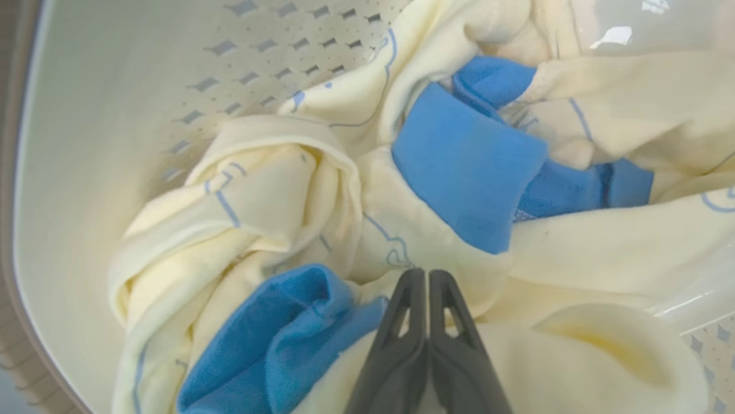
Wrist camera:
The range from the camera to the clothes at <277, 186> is 15 centimeters.
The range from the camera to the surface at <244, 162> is 15 centimeters.
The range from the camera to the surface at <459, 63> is 15 centimeters.
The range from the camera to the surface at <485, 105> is 16 centimeters.
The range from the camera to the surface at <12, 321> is 14 centimeters.
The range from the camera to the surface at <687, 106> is 14 centimeters.
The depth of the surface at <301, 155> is 16 centimeters.
